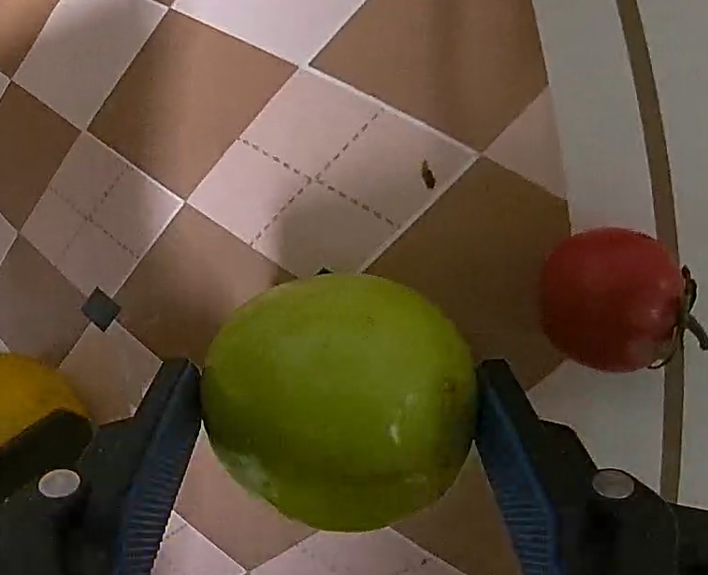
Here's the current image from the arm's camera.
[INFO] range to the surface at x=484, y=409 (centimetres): 10.4
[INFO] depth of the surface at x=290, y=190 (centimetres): 14.7
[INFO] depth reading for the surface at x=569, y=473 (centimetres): 7.8
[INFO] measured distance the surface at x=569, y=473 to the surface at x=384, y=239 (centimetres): 7.7
